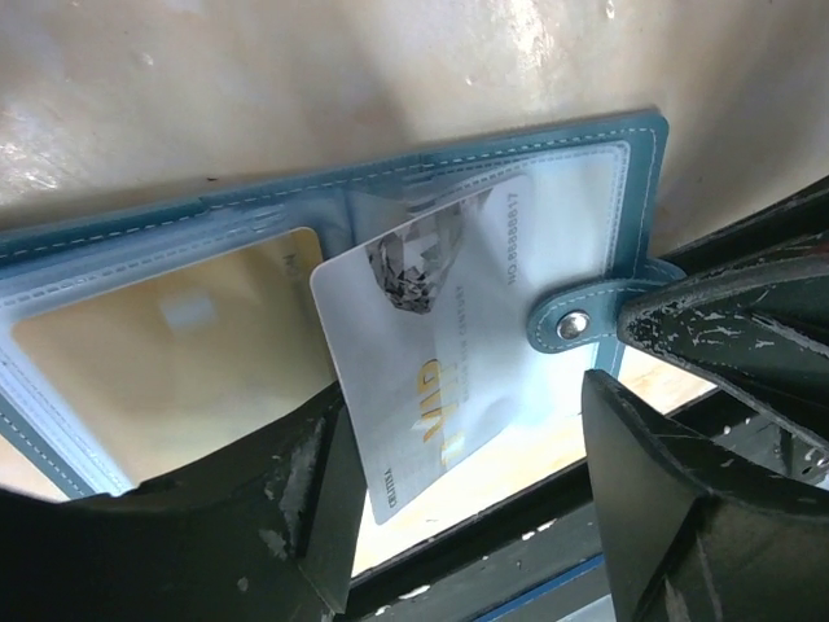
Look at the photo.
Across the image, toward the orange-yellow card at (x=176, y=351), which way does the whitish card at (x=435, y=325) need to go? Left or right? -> left
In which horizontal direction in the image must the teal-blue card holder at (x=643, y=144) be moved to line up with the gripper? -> left
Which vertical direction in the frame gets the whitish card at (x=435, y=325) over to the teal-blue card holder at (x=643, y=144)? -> up
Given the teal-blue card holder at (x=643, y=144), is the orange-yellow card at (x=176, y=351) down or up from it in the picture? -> down
